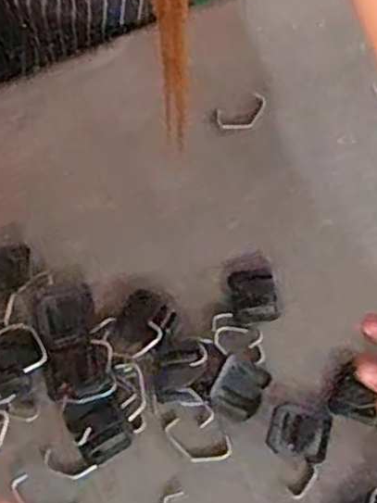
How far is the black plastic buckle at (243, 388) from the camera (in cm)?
39.9
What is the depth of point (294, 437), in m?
0.393
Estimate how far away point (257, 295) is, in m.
0.419
